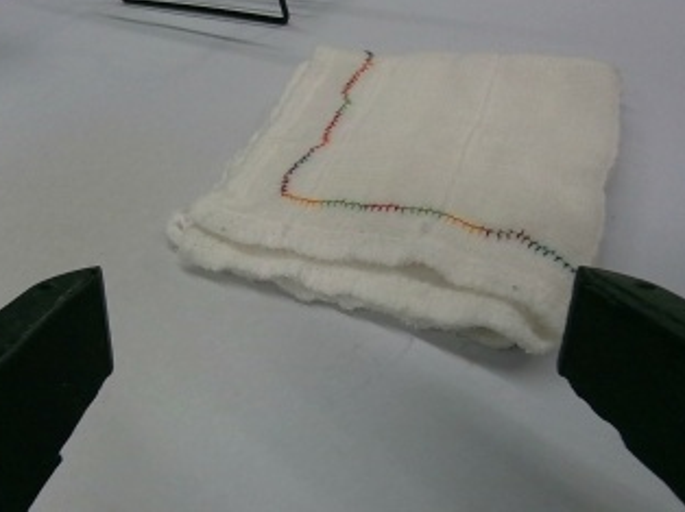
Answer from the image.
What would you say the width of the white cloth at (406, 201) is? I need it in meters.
0.139
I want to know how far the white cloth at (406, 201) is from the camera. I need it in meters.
0.168
